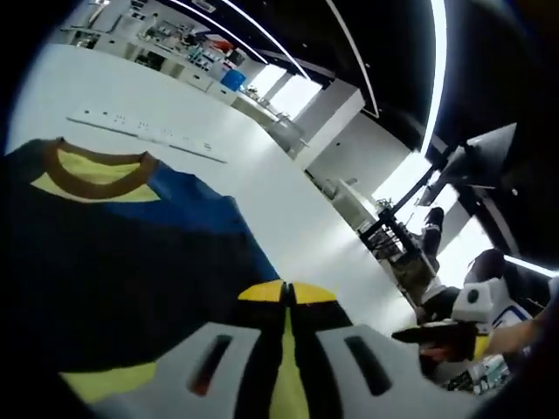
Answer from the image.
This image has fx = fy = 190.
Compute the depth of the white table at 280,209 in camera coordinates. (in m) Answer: 0.33 m
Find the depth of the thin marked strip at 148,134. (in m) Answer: 0.20 m
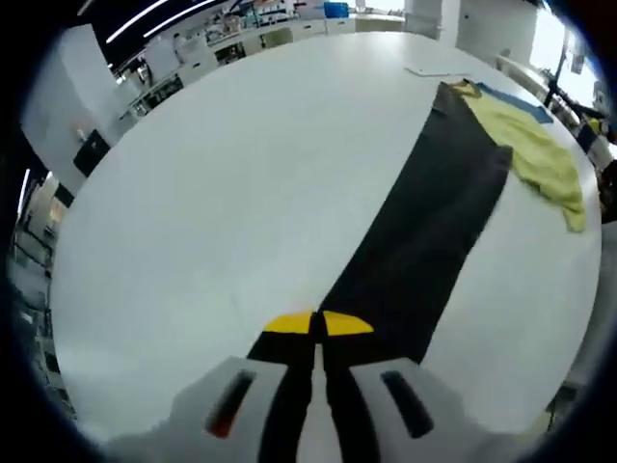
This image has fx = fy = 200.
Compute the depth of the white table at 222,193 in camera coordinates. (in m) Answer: 0.21 m
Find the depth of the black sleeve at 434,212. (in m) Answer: 0.16 m
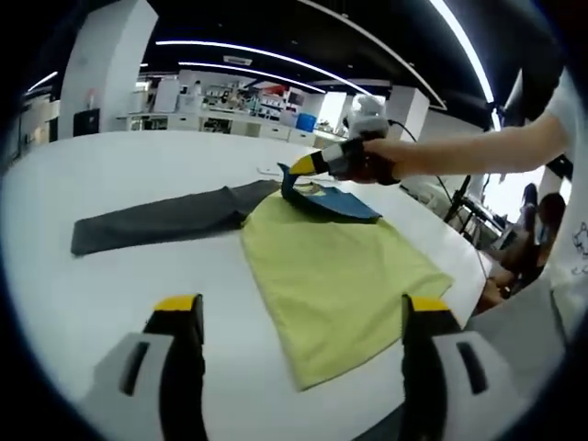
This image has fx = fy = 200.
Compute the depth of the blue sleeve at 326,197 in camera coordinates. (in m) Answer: 0.50 m
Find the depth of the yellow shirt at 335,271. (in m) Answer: 0.26 m
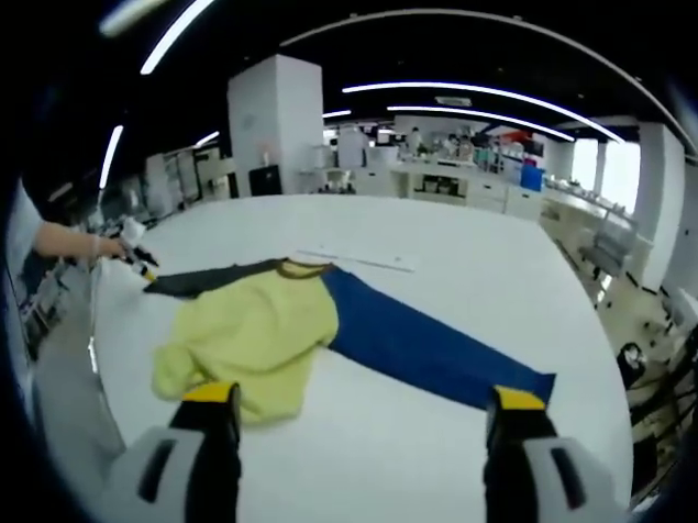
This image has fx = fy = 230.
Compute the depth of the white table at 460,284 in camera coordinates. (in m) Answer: 0.41 m
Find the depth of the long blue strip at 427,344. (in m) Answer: 0.29 m
